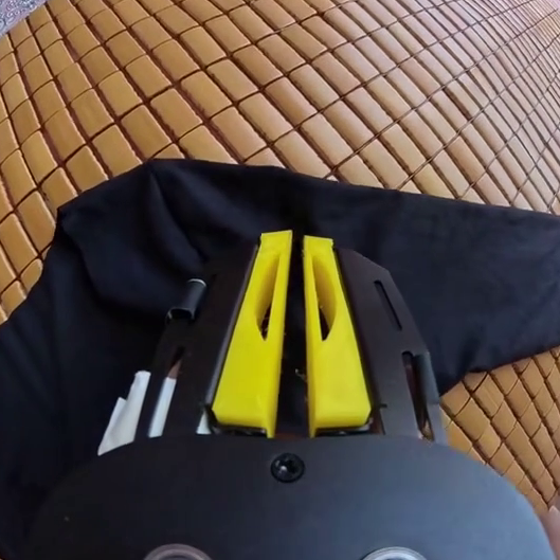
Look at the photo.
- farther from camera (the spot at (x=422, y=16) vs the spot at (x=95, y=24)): the spot at (x=422, y=16)
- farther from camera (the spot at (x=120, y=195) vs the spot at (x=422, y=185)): the spot at (x=422, y=185)
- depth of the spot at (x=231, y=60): 0.197 m
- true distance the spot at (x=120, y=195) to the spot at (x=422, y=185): 0.228 m
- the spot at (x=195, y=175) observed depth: 0.182 m
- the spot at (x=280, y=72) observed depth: 0.201 m
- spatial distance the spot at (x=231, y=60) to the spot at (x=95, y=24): 0.148 m
